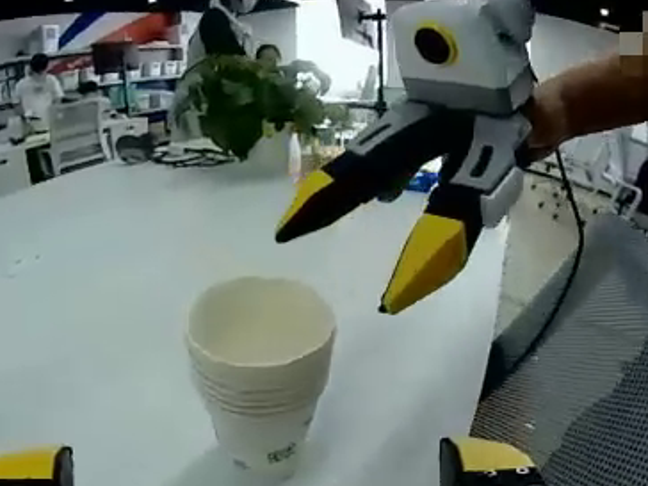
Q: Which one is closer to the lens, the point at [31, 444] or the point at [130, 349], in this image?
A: the point at [31, 444]
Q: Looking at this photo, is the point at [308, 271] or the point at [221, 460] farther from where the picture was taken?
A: the point at [308, 271]
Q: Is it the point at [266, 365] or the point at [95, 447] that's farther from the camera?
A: the point at [95, 447]
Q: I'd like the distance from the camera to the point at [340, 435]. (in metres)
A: 0.242 meters
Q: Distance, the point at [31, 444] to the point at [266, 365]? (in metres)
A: 0.217 meters
